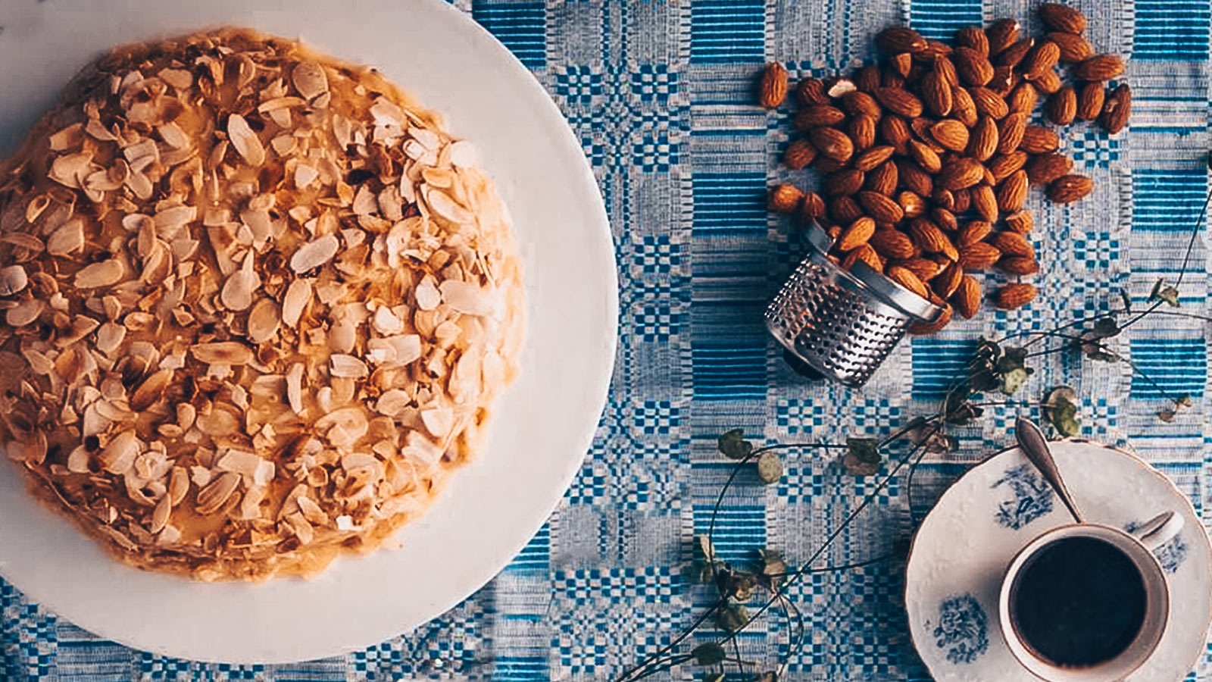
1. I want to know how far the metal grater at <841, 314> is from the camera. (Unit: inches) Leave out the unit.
30.0
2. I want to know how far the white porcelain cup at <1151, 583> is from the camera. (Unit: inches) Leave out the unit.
30.0
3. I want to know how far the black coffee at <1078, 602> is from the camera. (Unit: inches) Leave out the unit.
30.3
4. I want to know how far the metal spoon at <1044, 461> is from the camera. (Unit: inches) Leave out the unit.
30.6
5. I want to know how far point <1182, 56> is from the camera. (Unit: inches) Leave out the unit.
31.6
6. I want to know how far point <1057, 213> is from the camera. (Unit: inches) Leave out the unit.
31.7
